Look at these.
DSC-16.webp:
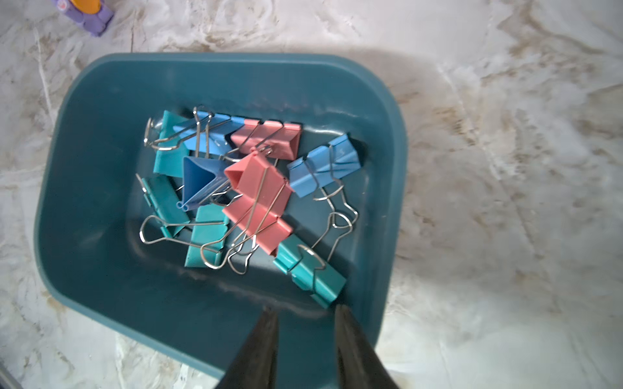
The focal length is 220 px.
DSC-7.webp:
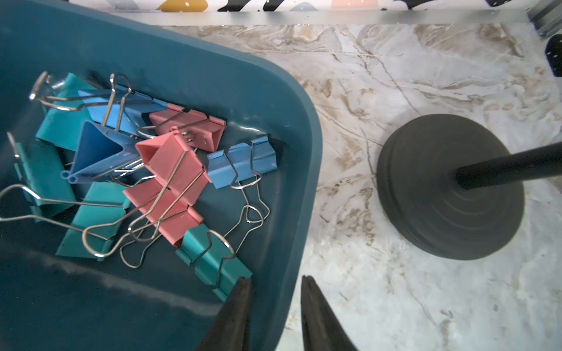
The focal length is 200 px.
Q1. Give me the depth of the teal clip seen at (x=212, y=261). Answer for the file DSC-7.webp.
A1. Around 12.9 centimetres

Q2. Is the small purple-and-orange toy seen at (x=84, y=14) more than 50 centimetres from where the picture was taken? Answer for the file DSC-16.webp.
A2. No

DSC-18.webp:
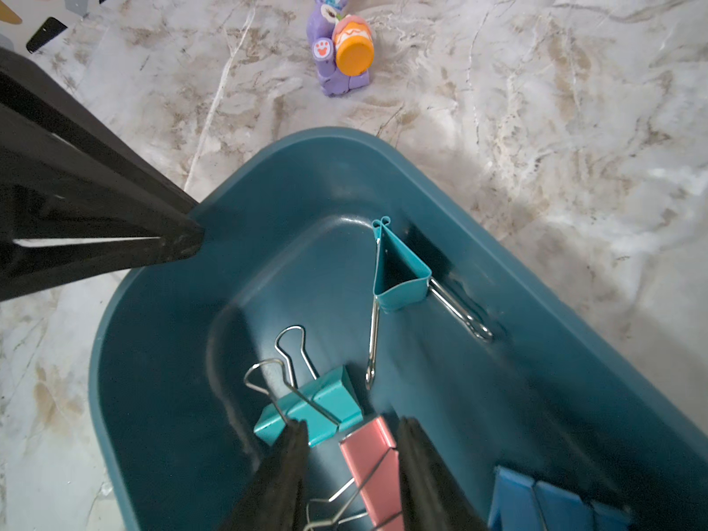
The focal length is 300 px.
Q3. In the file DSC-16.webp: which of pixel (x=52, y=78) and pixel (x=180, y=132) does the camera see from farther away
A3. Pixel (x=52, y=78)

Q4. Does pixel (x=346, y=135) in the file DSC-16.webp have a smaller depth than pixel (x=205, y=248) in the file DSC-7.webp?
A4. No

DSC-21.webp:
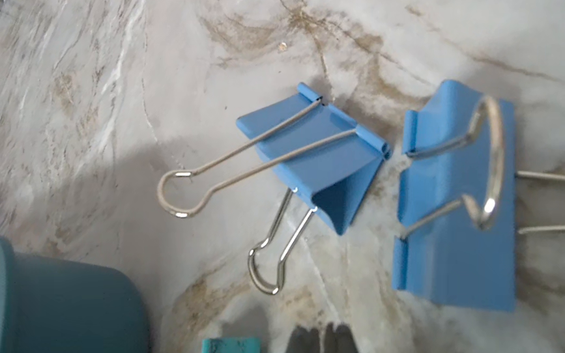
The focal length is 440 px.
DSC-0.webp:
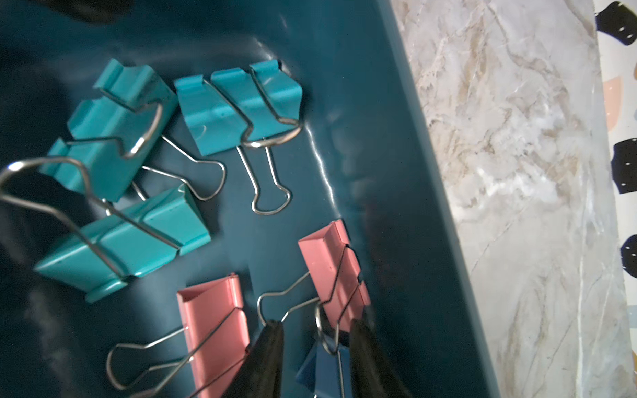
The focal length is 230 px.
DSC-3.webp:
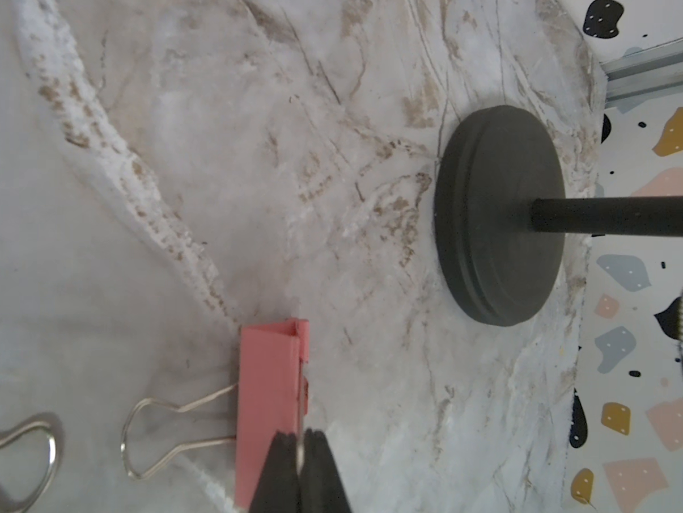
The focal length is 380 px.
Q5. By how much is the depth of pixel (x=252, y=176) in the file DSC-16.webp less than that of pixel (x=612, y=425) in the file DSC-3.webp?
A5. 21.5 centimetres

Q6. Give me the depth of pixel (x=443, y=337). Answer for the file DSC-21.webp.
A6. Around 12.4 centimetres

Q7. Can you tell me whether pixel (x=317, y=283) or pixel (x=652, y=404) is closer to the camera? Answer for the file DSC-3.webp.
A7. Pixel (x=317, y=283)

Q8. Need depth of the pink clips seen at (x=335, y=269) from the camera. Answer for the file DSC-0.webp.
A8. Around 12.2 centimetres

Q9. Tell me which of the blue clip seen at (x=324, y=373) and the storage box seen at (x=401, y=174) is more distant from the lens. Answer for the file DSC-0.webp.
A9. The blue clip

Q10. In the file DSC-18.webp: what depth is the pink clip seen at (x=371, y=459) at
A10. Around 14.0 centimetres

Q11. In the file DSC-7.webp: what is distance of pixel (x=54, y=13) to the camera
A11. Around 11.3 centimetres

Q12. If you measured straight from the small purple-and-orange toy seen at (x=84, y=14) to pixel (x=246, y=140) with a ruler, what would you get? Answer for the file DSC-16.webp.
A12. Around 24.9 centimetres

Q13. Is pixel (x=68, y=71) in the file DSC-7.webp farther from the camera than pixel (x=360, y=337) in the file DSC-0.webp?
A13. Yes

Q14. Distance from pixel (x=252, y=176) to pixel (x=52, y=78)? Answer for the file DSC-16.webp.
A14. Around 33.9 centimetres

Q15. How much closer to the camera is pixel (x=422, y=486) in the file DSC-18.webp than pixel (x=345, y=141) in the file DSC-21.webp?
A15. 8.2 centimetres

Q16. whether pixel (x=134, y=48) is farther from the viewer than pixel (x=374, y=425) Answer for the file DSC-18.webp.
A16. Yes

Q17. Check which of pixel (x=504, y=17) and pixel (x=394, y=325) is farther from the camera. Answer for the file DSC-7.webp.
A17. Pixel (x=504, y=17)

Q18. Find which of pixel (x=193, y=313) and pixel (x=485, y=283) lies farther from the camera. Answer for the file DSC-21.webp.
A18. Pixel (x=193, y=313)

